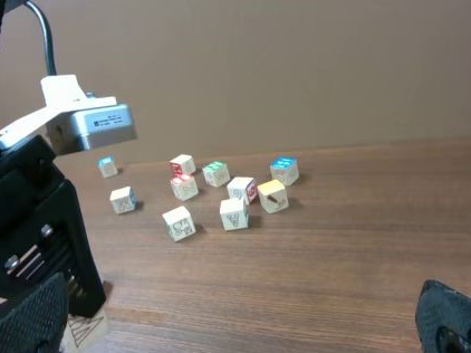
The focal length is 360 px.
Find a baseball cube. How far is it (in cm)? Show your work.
Location: (232, 208)
Edges: (234, 198), (234, 229)
Size in the image = 229 − 198 = 31 px
True size ≈ 3.9 cm
Depth = focal length × true size ÷ size in the image = 360 × 3.9 ÷ 31 = 45.3 cm
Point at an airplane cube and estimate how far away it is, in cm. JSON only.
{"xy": [183, 182], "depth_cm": 55.8}
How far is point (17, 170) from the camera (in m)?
0.160
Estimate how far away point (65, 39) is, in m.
0.685
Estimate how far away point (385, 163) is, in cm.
52.5
